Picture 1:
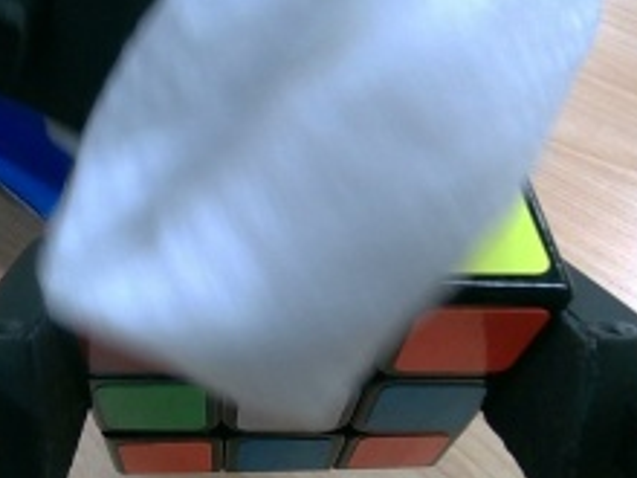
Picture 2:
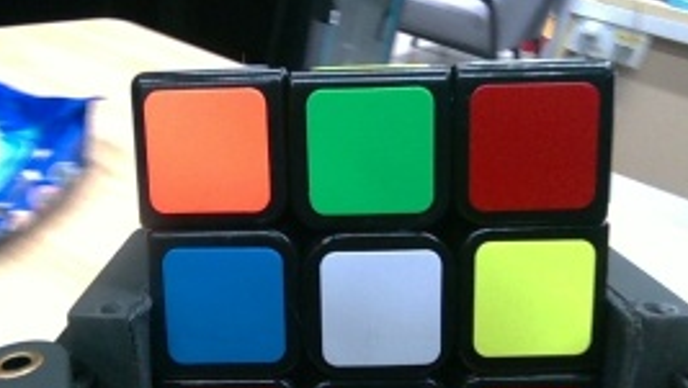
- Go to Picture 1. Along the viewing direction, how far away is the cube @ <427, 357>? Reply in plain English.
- About 79 mm.
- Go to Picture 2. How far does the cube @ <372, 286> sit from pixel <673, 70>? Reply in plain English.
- It's about 1579 mm.
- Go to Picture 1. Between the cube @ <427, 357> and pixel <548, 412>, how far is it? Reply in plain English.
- Close to 15 mm.
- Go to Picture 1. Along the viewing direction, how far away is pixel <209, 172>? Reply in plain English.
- Pixel <209, 172> sits about 64 mm away.
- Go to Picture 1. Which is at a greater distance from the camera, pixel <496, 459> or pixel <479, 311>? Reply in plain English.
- Pixel <496, 459> is farther.
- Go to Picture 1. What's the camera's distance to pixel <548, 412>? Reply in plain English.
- 77 mm or so.
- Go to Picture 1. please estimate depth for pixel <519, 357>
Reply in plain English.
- It's about 81 mm away.
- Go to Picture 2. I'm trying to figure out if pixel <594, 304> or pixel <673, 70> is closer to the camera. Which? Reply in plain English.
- It looks like pixel <594, 304> is nearer.
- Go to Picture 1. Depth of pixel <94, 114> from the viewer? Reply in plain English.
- About 62 mm from the camera.
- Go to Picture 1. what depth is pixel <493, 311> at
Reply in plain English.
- I'd estimate 75 mm.
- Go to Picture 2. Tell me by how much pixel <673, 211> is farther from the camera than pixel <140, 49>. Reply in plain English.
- Just about 911 mm.
